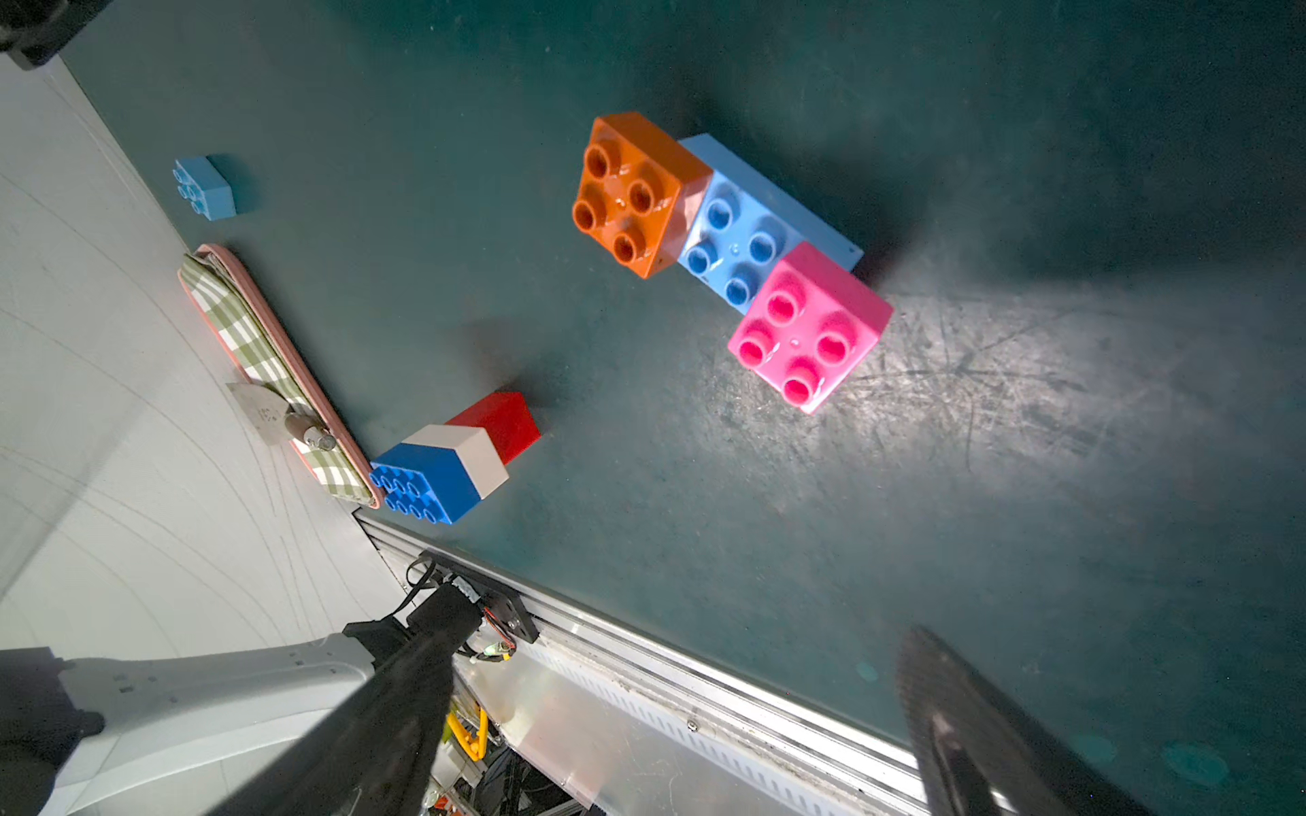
Which direction, right or left from the camera's perspective, does the pink brick located at (813, 324) travel if someone pushes it directly away from the red lego brick located at (500, 412)?
right
If each object's y is its pixel distance from the top edge of the image, which is farther from zero, the red lego brick located at (500, 412) or the light blue brick located at (750, 225)?
the red lego brick
If I put my fingers on the right side of the red lego brick located at (500, 412), from the camera's view, are they between the red lego brick located at (500, 412) and the light blue brick located at (750, 225)?
yes
Moving the red lego brick located at (500, 412) and the pink brick located at (813, 324) only sideways so that one eclipses the other as seen from the camera, which gets eclipsed, the red lego brick located at (500, 412) or the pink brick located at (813, 324)?
the red lego brick
If the camera's near clipping plane were pushed steadily outward, which of the red lego brick located at (500, 412) or the pink brick located at (813, 324) would get clipped first?
the pink brick
